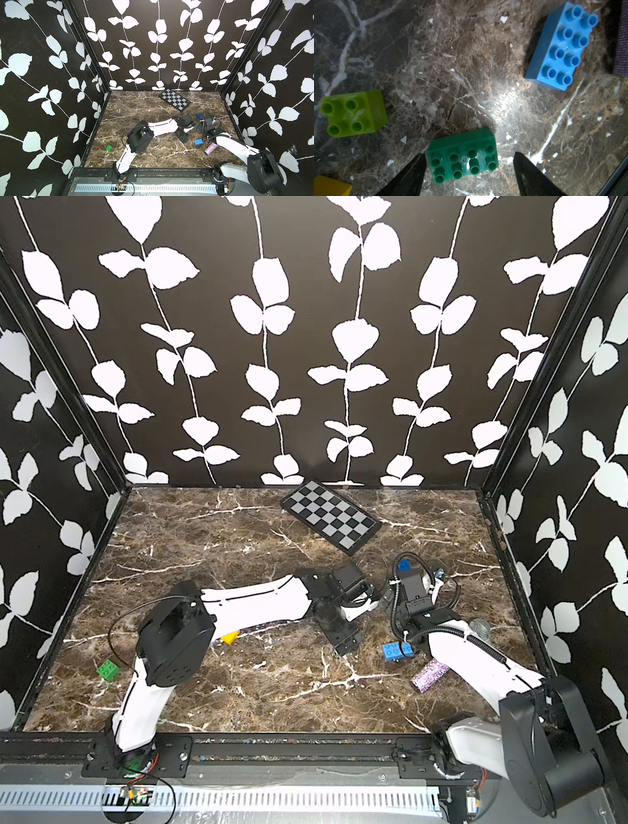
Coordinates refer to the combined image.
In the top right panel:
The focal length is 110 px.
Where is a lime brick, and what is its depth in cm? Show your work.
Pixel: (353, 113)
Edge pixels: (350, 93), (357, 134)
Size in the image = √((357 − 350)² + (134 − 93)²) = 42 px
Actual size ≈ 3.1 cm
Depth = focal length × actual size ÷ size in the image = 110 × 3.1 ÷ 42 = 8.1 cm
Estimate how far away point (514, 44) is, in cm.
11.1
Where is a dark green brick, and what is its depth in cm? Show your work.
Pixel: (462, 158)
Edge pixels: (428, 163), (496, 147)
Size in the image = √((496 − 428)² + (163 − 147)²) = 70 px
Actual size ≈ 6.2 cm
Depth = focal length × actual size ÷ size in the image = 110 × 6.2 ÷ 70 = 9.7 cm
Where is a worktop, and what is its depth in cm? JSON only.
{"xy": [467, 76], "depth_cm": 11.1}
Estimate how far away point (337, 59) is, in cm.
9.6
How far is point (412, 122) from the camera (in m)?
0.111
